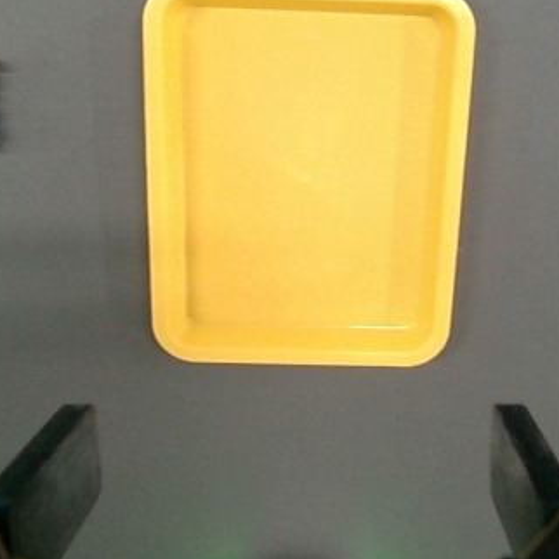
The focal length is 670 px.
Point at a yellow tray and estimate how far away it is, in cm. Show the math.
Pixel: (308, 101)
Endpoints: (149, 166), (461, 179)
Size in the image = sqrt((461 - 149)^2 + (179 - 166)^2) = 312 px
True size: about 26.3 cm
Distance = focal length * true size / size in the image = 670 * 26.3 / 312 = 56.5 cm
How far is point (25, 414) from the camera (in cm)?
65.0
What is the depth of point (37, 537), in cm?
12.1
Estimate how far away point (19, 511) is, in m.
0.12
